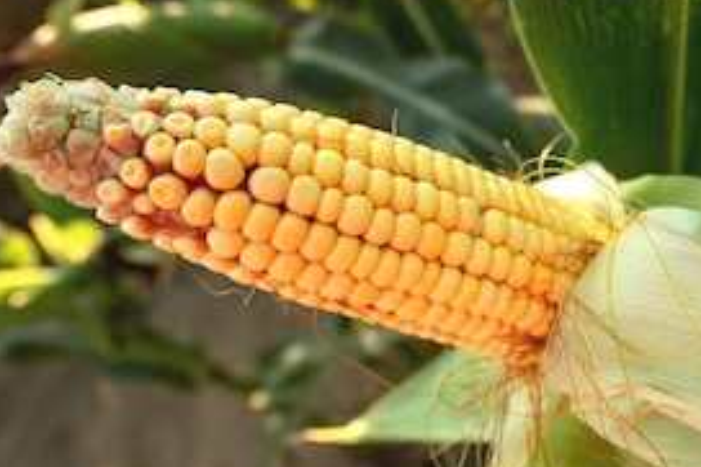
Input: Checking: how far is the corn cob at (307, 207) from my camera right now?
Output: 27.7 centimeters.
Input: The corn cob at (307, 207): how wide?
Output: 4.6 centimeters.
